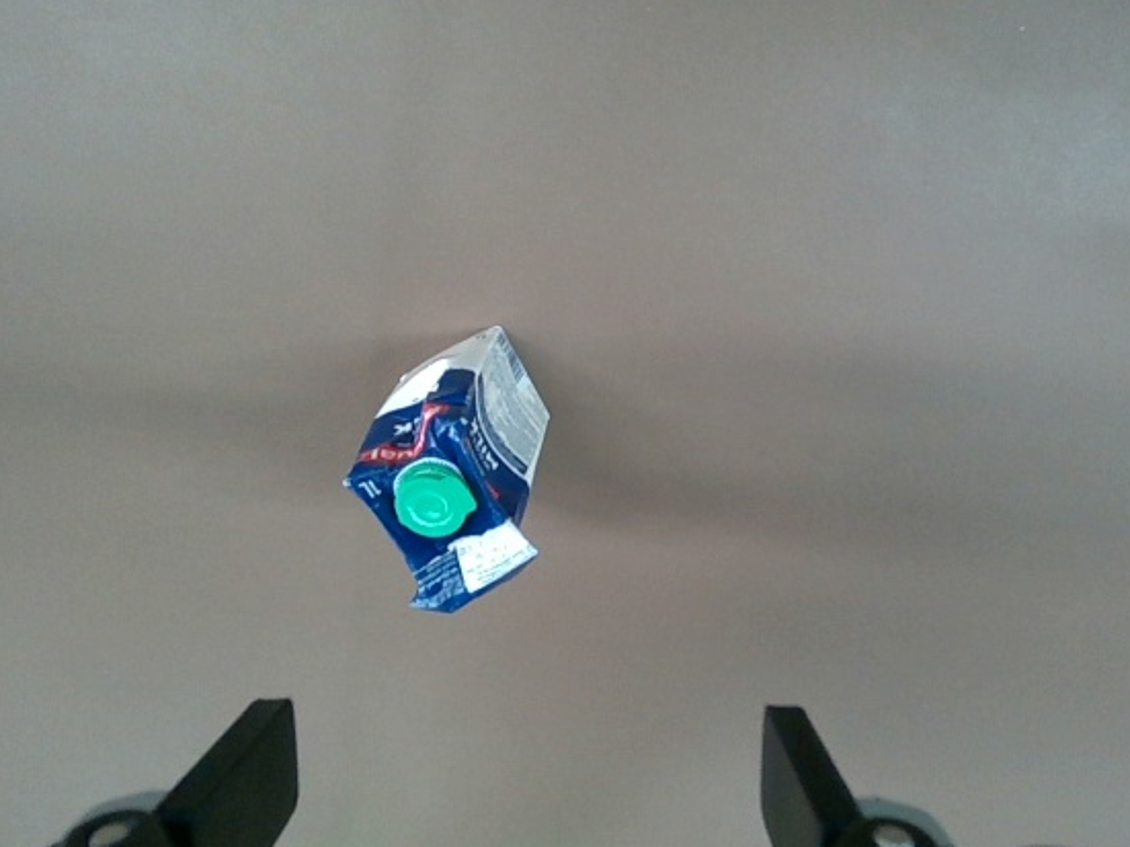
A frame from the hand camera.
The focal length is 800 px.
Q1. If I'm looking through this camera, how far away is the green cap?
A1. 34.5 cm

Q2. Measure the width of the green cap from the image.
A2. 3.4 cm

